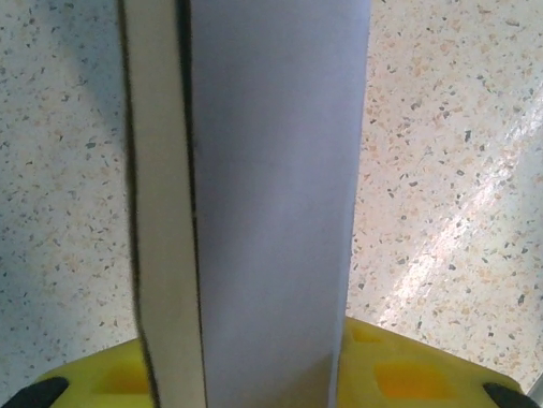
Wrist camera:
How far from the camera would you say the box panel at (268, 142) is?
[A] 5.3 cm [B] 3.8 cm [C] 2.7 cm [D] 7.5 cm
A
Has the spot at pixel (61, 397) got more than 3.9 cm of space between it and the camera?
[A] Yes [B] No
A
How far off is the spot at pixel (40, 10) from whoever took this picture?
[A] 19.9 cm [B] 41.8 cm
A
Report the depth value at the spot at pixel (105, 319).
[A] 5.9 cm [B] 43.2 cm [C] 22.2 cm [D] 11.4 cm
C
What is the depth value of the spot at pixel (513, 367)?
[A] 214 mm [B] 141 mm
A
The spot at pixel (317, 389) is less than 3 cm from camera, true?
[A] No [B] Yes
A
